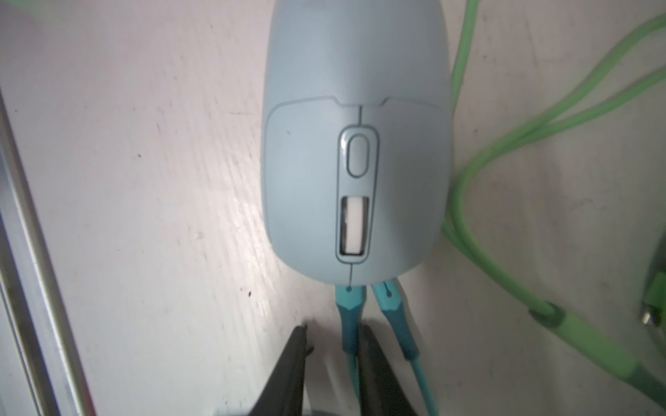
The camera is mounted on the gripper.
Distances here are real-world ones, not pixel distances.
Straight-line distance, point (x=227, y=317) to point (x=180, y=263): 2.7 centimeters.
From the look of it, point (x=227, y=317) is 9.1 centimeters from the camera.
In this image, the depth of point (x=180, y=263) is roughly 9.0 centimeters.
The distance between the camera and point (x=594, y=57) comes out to 8.0 centimeters.
